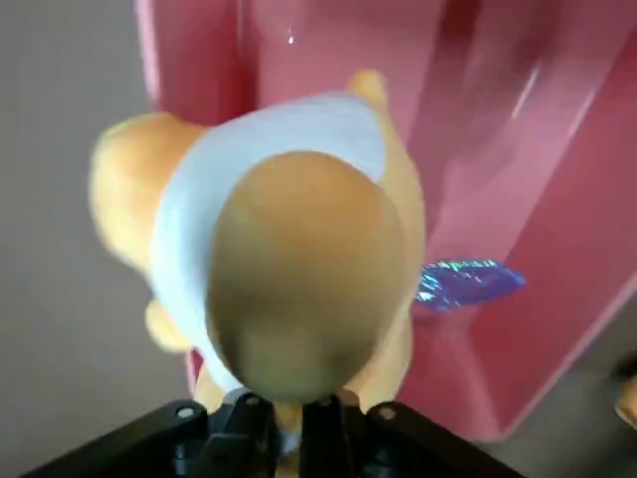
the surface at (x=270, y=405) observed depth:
112 millimeters
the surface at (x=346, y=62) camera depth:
237 millimeters
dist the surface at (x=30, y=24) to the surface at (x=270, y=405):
280 millimeters
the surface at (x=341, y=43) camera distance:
231 millimeters
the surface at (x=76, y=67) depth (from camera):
253 millimeters
